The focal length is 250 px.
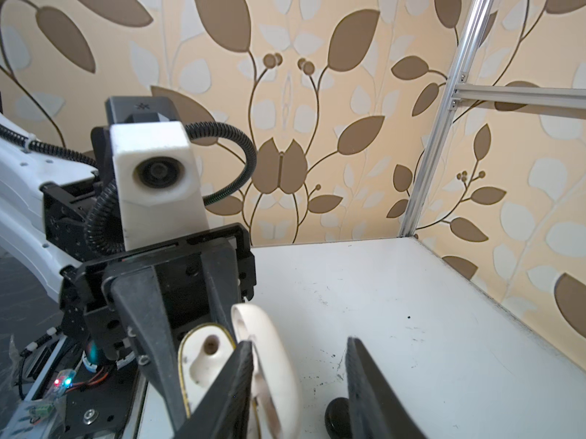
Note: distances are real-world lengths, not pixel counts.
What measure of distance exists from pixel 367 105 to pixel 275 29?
0.922 ft

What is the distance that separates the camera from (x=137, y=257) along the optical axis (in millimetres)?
151

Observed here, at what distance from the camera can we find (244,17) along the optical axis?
48.5 centimetres

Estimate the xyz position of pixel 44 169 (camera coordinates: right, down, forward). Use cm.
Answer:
(-24.0, -4.6, 24.5)

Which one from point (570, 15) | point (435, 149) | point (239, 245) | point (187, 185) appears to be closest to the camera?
point (187, 185)

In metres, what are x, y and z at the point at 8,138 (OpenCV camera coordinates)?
(-0.277, -0.074, 0.247)

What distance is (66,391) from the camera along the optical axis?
0.311 m

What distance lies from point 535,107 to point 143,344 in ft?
2.498

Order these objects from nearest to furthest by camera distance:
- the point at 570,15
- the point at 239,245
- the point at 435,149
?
the point at 239,245 < the point at 570,15 < the point at 435,149

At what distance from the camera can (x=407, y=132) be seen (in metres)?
0.705

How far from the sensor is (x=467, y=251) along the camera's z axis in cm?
66.1

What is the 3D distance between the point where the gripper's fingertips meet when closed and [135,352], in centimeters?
11.1

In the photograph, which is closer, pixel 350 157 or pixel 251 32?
pixel 251 32

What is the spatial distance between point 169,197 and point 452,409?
452 millimetres

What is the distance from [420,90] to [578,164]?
36.9 centimetres

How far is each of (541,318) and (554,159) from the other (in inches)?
12.30

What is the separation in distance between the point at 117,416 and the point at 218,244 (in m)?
0.283

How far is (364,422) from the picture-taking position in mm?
74

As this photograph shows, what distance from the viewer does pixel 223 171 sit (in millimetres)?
607

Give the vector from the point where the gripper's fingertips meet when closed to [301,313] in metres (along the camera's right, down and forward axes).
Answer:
(0.016, 0.118, 0.377)

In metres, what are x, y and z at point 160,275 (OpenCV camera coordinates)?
(-0.078, 0.031, 0.149)

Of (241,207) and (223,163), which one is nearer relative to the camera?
(223,163)

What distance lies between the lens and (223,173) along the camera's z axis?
0.608 m

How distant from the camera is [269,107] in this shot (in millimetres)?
570

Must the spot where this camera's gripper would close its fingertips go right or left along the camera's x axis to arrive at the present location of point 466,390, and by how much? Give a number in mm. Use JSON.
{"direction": "right", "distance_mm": 265}

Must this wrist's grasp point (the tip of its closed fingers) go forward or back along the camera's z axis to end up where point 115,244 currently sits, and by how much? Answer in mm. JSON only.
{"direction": "forward", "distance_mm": 73}

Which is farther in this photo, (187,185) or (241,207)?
(241,207)
